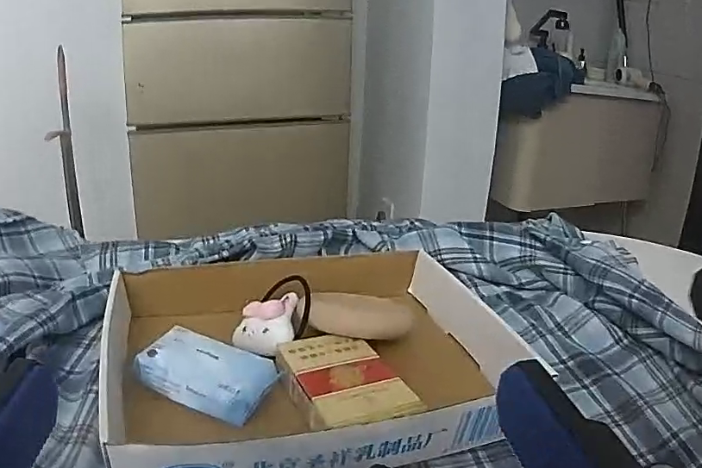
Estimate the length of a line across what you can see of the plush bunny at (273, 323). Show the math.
Physical size ≈ 3.5 cm
Edges: (242, 316), (293, 328)
Apparent size = √((293 − 242)² + (328 − 316)²) = 52 px
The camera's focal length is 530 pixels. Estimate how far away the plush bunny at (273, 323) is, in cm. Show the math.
Distance from the camera = focal length × physical size ÷ apparent size = 530 × 3.5 ÷ 52 = 35.7 cm
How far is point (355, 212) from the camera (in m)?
1.930
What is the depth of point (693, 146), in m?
1.595
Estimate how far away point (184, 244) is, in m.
0.512
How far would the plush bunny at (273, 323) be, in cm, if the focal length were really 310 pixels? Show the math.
Distance from the camera = focal length × physical size ÷ apparent size = 310 × 3.5 ÷ 52 = 20.9 cm
